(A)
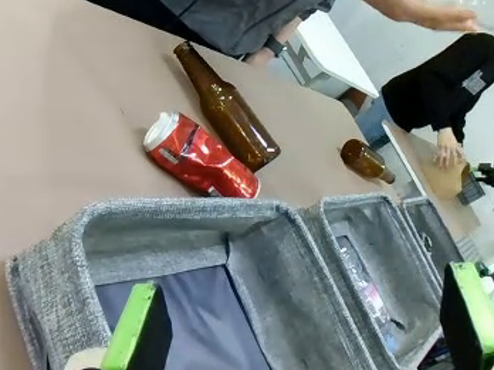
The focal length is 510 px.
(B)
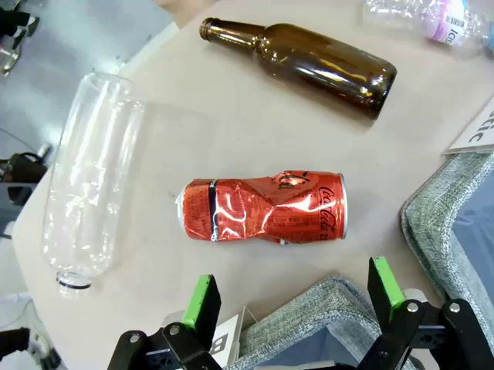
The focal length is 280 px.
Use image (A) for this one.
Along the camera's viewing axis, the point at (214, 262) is 19.2 inches out.
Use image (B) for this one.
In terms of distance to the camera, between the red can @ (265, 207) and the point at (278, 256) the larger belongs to the point at (278, 256).
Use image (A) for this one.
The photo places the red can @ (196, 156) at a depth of 20.0 inches.
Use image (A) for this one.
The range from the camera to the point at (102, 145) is 18.1 inches.
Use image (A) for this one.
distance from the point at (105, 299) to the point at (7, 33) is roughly 10.3 inches
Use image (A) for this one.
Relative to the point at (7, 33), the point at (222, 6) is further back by 13.6 inches.
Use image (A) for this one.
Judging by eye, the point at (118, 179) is 17.9 inches from the camera.
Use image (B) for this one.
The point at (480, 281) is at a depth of 7.2 inches.
